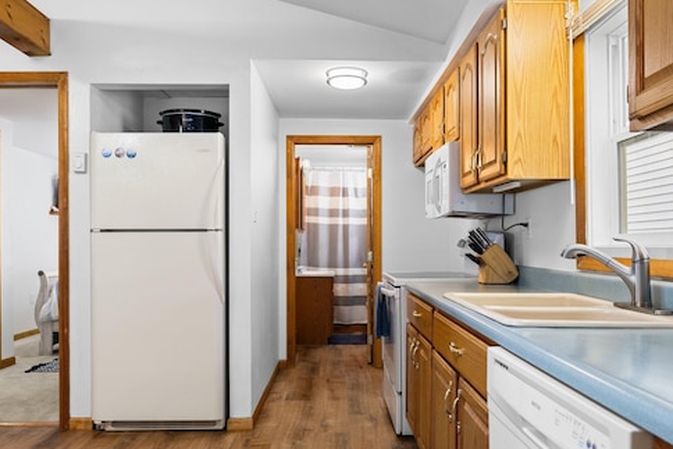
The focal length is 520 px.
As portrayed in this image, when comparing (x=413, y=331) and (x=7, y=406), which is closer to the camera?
(x=413, y=331)

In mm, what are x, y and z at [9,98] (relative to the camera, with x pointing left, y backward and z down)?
(2585, -4226, -994)

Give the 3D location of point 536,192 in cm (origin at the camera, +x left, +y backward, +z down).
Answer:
(-101, -263, -16)

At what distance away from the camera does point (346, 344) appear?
5550 mm

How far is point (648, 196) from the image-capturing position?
187cm

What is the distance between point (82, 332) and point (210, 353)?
30.0 inches

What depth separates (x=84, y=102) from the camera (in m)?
3.07

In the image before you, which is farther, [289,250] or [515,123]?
[289,250]

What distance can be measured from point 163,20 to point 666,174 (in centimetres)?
272

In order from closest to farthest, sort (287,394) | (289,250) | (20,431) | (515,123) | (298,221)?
(515,123)
(20,431)
(287,394)
(289,250)
(298,221)

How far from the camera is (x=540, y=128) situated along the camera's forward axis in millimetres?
2183

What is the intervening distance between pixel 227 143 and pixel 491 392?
2650 mm

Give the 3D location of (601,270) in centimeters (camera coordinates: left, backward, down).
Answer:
(-102, -198, 18)

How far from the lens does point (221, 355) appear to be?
9.62ft

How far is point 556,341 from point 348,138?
3638 millimetres

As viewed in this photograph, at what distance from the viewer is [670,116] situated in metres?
1.12

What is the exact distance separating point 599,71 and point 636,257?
36.2 inches

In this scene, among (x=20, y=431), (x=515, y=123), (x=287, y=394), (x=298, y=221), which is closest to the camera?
(x=515, y=123)

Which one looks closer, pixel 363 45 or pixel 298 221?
pixel 363 45

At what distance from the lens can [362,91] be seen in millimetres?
3723

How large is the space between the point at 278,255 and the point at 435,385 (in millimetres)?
2697

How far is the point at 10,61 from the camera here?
10.2ft

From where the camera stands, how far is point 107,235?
9.70ft
